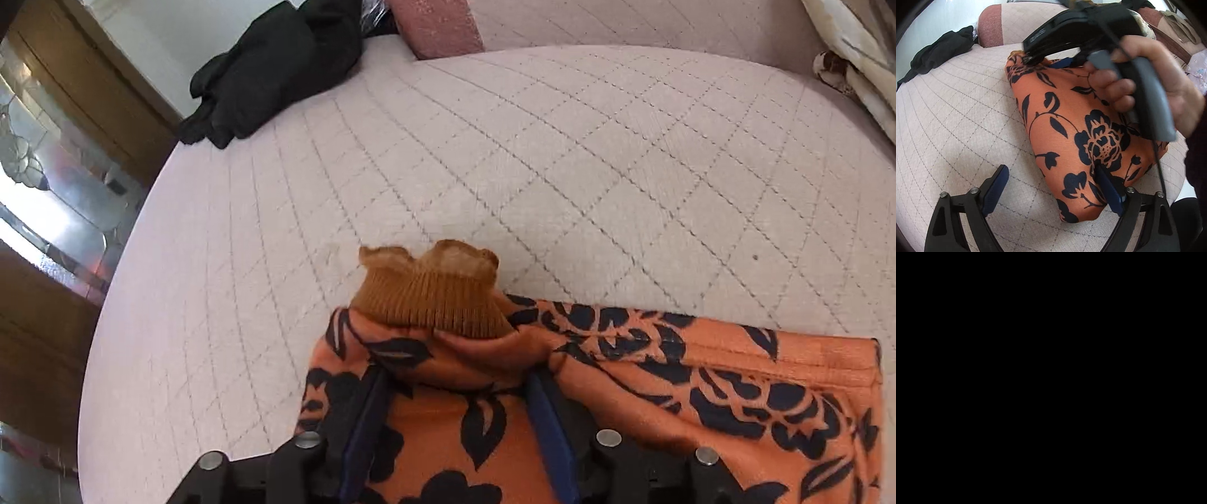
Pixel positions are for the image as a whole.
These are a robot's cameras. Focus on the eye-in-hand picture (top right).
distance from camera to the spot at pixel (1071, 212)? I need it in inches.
3.1 inches

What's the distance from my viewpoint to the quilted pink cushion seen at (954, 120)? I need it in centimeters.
13.6 centimeters

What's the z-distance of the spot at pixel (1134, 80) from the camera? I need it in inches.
3.2 inches

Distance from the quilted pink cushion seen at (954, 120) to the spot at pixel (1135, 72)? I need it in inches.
9.1 inches

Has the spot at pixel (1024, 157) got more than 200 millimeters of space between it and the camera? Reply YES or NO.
NO

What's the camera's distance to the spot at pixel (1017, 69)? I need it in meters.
0.133 meters

